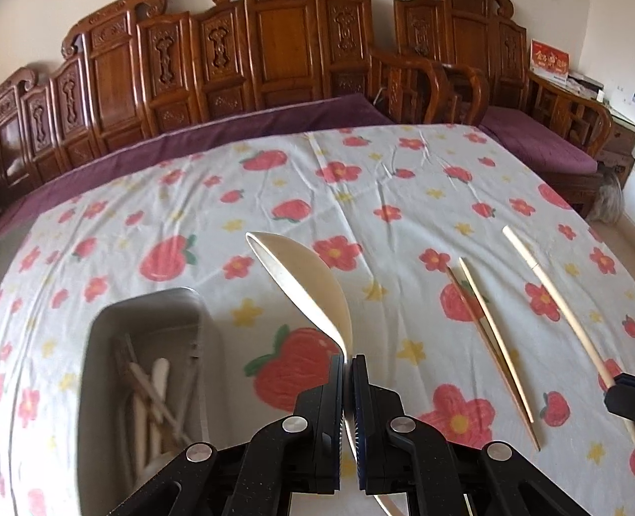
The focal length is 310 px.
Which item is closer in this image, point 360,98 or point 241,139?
point 241,139

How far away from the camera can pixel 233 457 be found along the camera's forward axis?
0.069 m

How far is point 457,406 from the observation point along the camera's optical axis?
20.8 centimetres

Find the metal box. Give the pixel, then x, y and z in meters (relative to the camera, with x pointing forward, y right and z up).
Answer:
(97,338), at (0.225, -0.206, -0.067)

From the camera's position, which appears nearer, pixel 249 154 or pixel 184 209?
pixel 184 209

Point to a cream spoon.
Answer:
(307, 282)

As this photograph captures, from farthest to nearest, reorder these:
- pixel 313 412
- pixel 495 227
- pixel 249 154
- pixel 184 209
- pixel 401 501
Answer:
pixel 249 154
pixel 184 209
pixel 495 227
pixel 401 501
pixel 313 412

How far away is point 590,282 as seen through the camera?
280 millimetres

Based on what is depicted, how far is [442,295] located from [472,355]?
0.070m

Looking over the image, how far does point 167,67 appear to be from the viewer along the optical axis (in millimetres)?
935

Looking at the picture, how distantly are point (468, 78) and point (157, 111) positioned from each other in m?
1.098

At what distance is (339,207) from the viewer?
398 millimetres

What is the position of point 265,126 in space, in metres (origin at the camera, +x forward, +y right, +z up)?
(0.932, -0.175, 0.429)

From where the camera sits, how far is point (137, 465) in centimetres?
18.1

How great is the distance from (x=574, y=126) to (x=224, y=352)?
146.7 cm

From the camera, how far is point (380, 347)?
254 millimetres

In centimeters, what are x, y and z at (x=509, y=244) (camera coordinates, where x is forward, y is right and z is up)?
(33.5, 24.0, 2.2)

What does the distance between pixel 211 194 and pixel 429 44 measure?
3.813 feet

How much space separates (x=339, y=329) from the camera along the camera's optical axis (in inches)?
4.59
